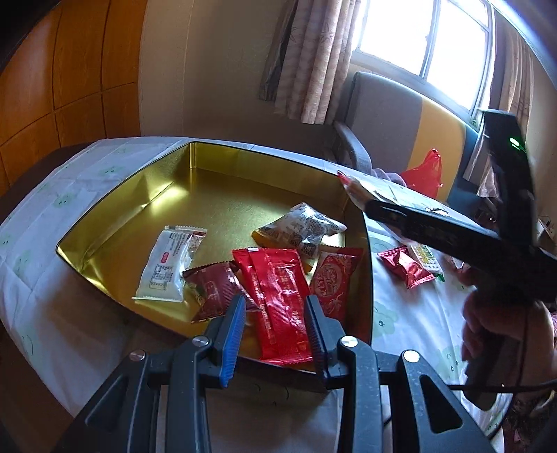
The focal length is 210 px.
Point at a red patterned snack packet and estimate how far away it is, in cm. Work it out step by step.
Location: (335, 268)
Edge pixels: (313, 275), (349, 285)
Size in pixels = √((349 - 313)² + (285 - 275)²) = 37 px
Physical size ≈ 3.5 cm
Depth = focal length · physical size / size in pixels = 210 · 3.5 / 37 = 19.9 cm
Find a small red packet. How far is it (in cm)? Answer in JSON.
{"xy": [397, 260], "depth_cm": 24.8}
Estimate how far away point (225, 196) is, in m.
0.30
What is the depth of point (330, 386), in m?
0.06
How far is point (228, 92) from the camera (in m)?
1.09
